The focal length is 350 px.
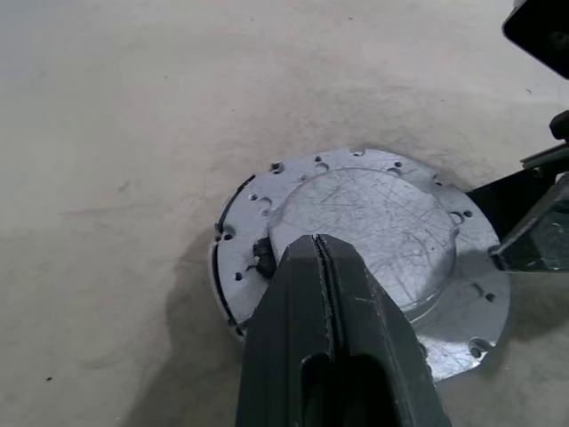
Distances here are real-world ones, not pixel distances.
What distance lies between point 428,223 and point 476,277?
2.2cm

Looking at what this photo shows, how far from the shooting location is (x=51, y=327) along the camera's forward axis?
0.120 metres

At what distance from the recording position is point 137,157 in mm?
174

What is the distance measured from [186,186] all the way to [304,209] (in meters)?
0.070

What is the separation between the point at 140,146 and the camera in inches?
7.04

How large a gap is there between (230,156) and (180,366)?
10.4cm

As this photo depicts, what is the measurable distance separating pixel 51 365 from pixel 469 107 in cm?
26.4

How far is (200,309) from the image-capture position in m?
0.128

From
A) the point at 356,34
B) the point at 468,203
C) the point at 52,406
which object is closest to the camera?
the point at 52,406

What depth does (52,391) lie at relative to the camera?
0.108m

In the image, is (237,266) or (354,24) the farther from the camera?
(354,24)

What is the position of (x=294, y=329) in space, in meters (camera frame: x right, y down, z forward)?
(0.002, 0.019, 0.060)

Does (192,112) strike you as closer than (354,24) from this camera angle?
Yes

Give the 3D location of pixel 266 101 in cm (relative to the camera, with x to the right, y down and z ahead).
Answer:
(-1.0, -7.0, 21.4)

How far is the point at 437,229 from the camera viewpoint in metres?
0.114

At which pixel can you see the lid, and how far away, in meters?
(364, 235), 0.111 meters

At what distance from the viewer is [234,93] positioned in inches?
8.49

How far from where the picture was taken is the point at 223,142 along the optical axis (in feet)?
0.611
